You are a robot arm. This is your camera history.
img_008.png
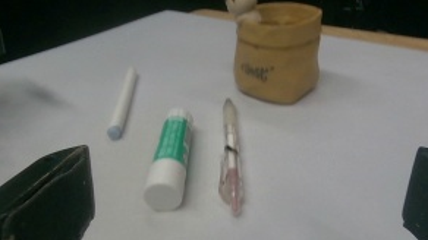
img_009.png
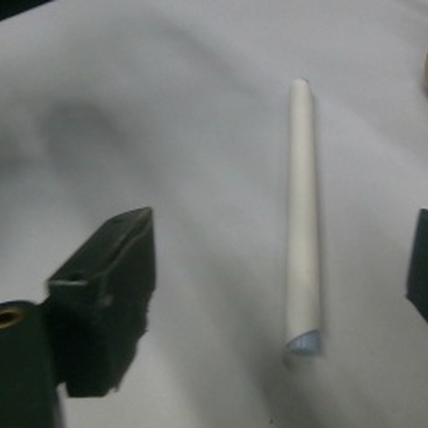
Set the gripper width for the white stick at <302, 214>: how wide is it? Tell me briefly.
About 13 mm, judging by the image.
